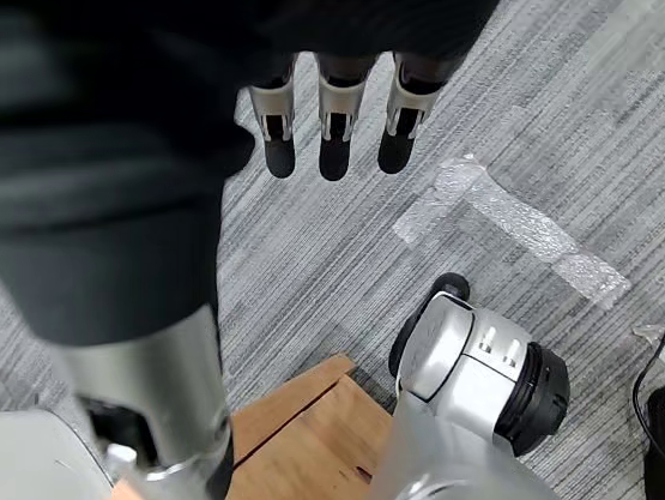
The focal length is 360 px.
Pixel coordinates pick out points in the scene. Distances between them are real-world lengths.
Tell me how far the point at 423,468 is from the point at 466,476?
0.89 inches

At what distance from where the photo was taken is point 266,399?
0.367 meters

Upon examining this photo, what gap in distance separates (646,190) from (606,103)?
148 millimetres

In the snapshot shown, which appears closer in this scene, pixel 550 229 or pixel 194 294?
pixel 194 294

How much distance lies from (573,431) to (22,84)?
75.7 cm

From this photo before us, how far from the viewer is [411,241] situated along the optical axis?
0.651 m

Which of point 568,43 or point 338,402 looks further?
point 568,43

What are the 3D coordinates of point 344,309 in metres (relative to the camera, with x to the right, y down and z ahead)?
(0.021, 0.111, 0.670)

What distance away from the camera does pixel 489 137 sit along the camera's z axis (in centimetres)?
63.3

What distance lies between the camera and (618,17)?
0.602 metres

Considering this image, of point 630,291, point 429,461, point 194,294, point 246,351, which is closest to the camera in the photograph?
point 194,294

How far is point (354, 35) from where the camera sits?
0.062 m

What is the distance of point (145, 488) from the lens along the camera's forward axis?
0.067 m

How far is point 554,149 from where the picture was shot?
0.613m

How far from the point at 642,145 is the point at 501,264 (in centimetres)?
27.4

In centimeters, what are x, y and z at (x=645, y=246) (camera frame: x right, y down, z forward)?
(47.9, -0.5, 58.2)

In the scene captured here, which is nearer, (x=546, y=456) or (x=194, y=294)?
(x=194, y=294)

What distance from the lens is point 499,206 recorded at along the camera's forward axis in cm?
62.5

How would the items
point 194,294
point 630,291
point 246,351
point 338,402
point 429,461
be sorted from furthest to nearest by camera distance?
1. point 246,351
2. point 630,291
3. point 338,402
4. point 429,461
5. point 194,294

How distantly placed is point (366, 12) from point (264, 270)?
66.9 cm

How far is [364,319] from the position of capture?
2.168 ft

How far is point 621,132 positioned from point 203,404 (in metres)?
0.742

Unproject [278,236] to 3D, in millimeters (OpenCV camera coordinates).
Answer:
(-106, -26, 702)
